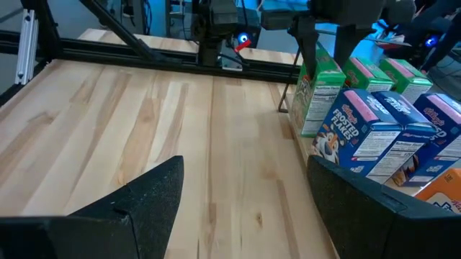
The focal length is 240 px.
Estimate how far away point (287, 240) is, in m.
0.311
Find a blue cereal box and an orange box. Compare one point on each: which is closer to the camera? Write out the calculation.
Blue cereal box: at (361, 129), depth ~ 25.7 cm
Orange box: at (441, 193), depth ~ 22.2 cm
Depths: 22.2 < 25.7
Answer: orange box
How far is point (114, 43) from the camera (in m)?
0.595
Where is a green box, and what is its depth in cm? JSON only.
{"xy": [365, 78], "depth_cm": 33.2}
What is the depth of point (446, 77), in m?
2.845
